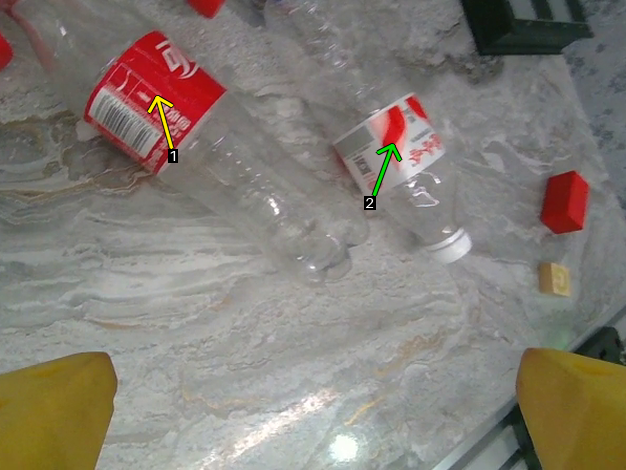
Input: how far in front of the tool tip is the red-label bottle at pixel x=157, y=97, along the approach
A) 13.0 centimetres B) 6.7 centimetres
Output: A
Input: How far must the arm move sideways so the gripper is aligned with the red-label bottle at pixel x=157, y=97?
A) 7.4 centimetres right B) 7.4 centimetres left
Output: B
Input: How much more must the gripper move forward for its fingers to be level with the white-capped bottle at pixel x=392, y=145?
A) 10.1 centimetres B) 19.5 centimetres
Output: B
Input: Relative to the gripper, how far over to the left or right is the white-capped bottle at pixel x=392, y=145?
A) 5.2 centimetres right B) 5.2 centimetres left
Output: A
